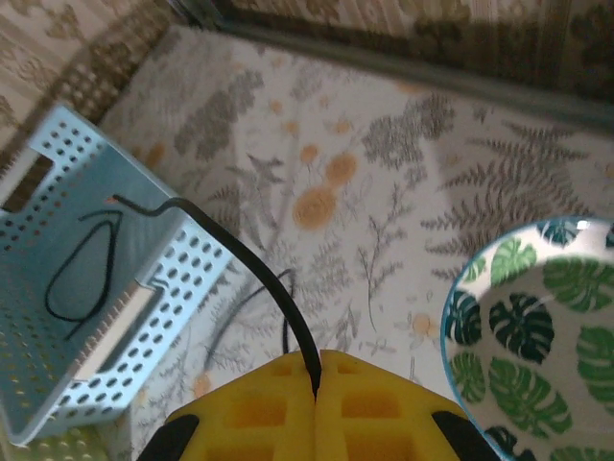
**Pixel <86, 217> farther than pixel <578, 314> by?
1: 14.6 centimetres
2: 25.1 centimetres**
2: 25.1 centimetres

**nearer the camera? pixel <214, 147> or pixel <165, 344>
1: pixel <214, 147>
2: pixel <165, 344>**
2: pixel <165, 344>

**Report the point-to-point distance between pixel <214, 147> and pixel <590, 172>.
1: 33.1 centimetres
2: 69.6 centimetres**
1: 33.1 centimetres

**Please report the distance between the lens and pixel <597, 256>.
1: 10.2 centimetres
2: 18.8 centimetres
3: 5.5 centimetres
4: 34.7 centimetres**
2: 18.8 centimetres

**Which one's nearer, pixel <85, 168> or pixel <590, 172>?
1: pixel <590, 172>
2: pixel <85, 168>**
1: pixel <590, 172>

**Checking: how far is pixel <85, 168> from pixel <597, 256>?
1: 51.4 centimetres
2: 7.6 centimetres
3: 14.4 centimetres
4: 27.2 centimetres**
1: 51.4 centimetres

